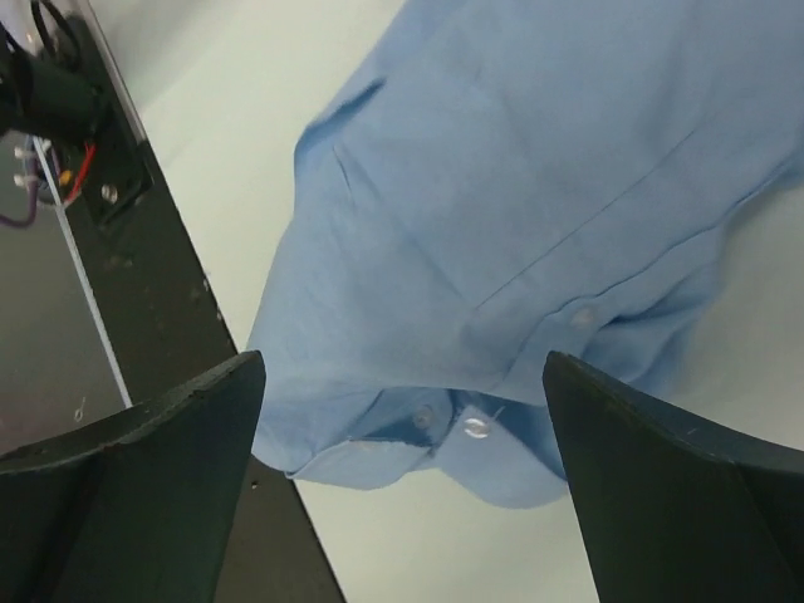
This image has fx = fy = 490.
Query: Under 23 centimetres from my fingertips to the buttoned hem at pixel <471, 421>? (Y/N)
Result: Y.
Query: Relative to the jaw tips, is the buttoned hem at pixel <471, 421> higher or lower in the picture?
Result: Lower.
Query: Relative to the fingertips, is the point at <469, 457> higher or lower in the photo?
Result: Lower.
